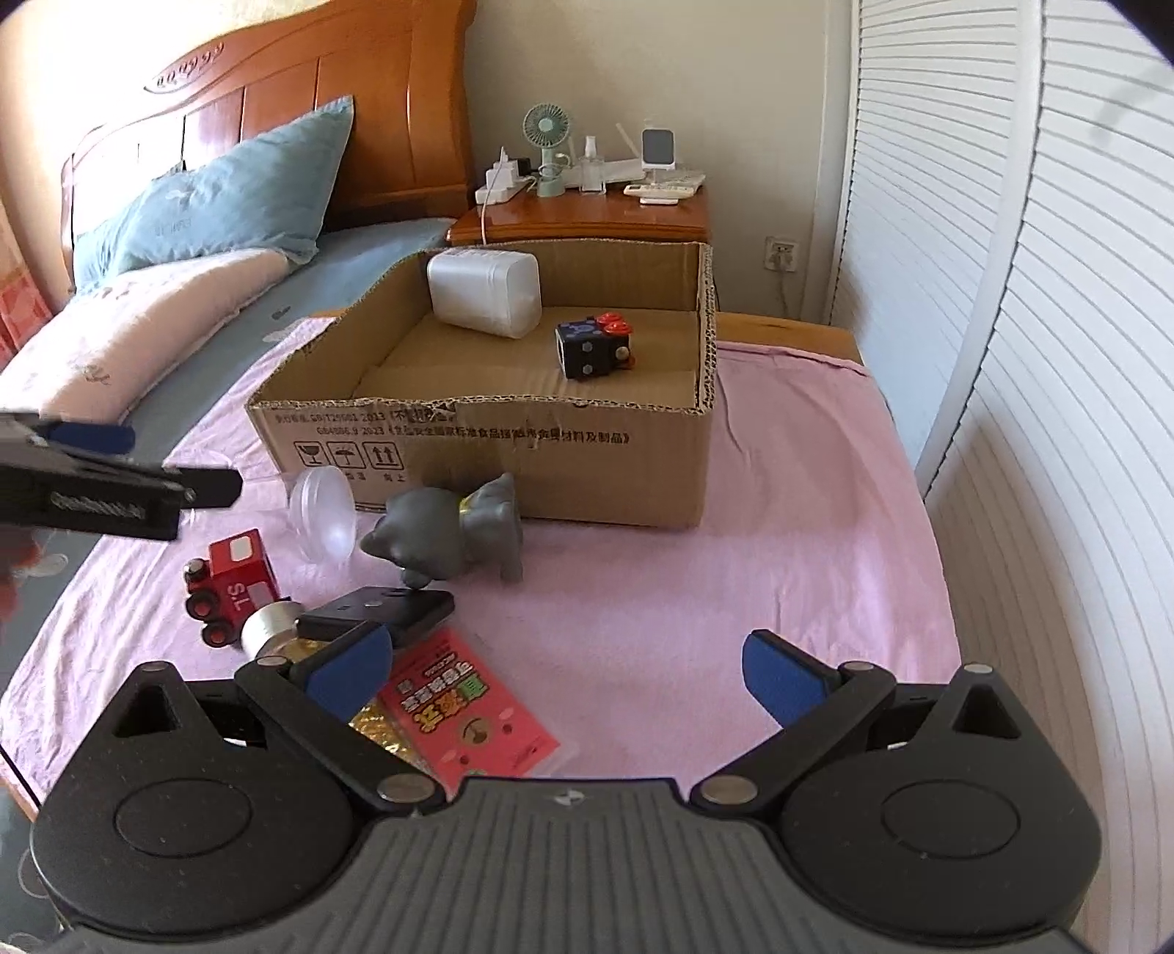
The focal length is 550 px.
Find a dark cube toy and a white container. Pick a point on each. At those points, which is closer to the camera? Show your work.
Dark cube toy: at (593, 346), depth ≈ 33.7 cm
White container: at (483, 289), depth ≈ 38.7 cm
Depths: 33.7 < 38.7
Closer: dark cube toy
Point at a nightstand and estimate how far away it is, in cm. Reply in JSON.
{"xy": [577, 213], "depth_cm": 90.0}
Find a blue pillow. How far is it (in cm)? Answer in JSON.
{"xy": [266, 194], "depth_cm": 84.5}
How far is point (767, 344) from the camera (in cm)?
41.1
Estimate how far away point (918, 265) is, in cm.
66.0
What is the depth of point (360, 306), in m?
0.367
